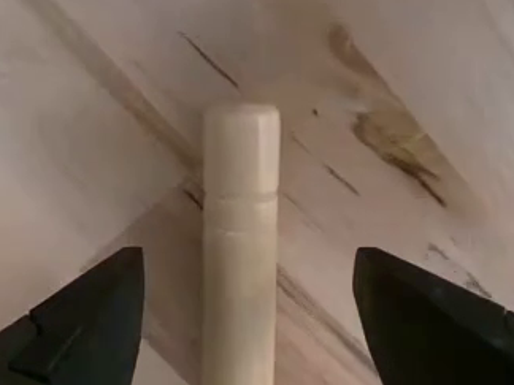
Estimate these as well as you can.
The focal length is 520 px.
The horizontal offset in the image from the tool tip to the wooden handle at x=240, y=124 is 0.4 cm left.
To bring the jaws onto the wooden handle vertically in the wrist view, the gripper should travel 2.8 cm up.
The wooden handle lies ahead of the gripper tips, along the gripper axis, by 1.0 cm.
